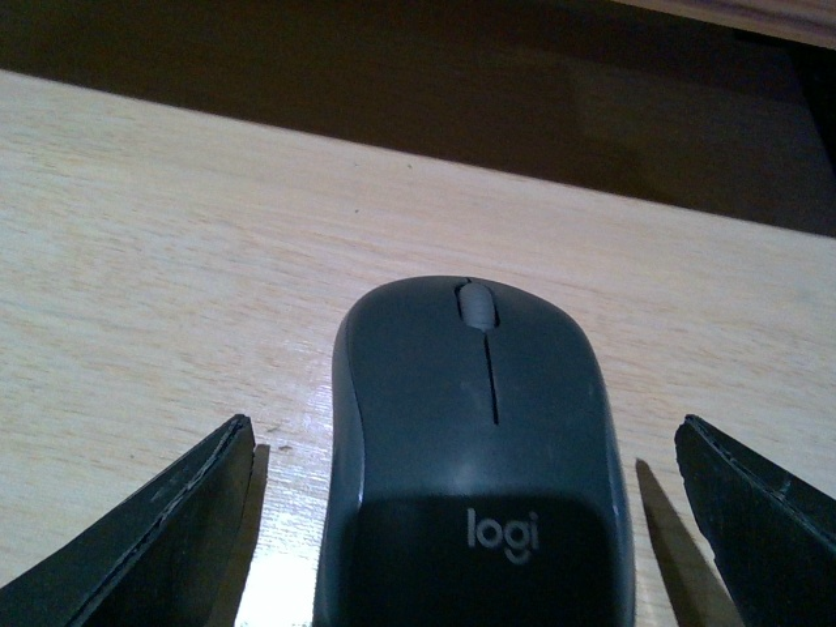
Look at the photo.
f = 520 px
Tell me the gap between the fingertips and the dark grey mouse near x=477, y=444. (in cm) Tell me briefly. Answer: Measured from the fingertips, the dark grey mouse near x=477, y=444 is 1.3 cm away.
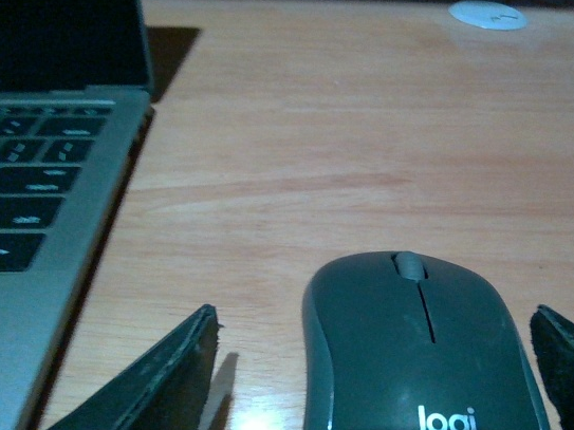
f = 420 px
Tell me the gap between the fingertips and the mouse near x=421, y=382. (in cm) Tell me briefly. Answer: Measured from the fingertips, the mouse near x=421, y=382 is 1.8 cm away.
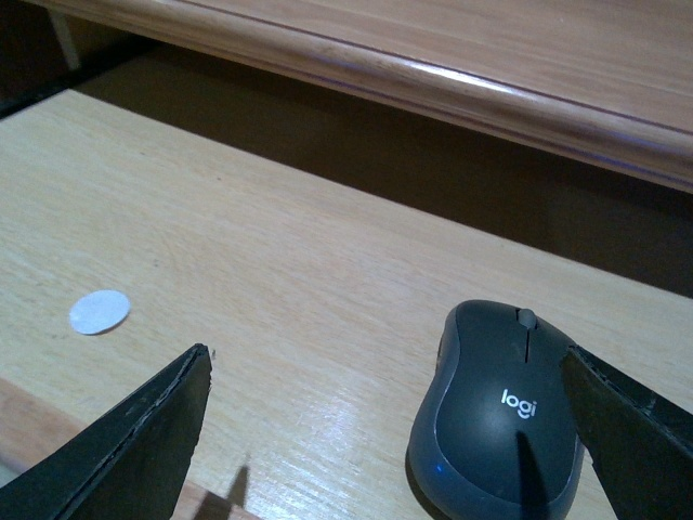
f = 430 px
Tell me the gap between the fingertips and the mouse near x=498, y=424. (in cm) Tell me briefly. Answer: Measured from the fingertips, the mouse near x=498, y=424 is 6.3 cm away.
